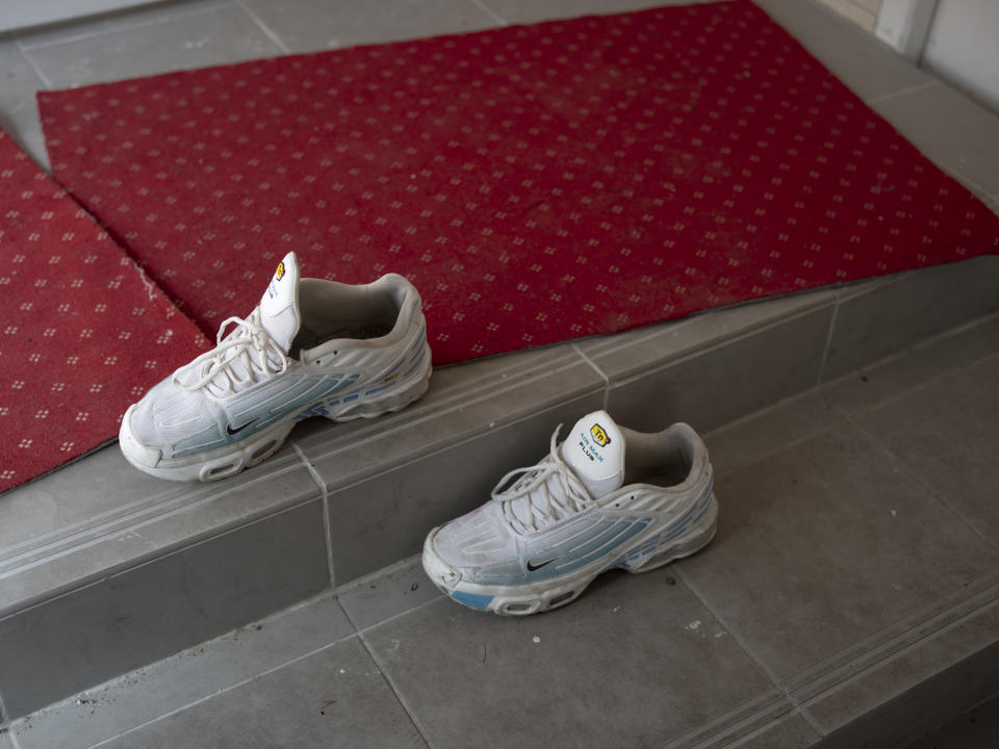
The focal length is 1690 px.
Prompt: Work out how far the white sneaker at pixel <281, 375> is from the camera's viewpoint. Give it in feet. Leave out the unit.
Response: 4.8

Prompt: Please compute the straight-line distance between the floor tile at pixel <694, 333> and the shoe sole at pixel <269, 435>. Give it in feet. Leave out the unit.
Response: 1.4

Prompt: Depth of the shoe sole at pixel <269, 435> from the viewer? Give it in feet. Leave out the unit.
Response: 4.9

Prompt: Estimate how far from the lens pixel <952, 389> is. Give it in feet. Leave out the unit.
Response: 5.9

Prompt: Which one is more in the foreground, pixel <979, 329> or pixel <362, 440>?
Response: pixel <362, 440>

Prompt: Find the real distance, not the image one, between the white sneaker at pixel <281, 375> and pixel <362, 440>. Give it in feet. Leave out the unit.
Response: 0.4

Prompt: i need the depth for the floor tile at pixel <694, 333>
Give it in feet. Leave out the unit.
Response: 5.4

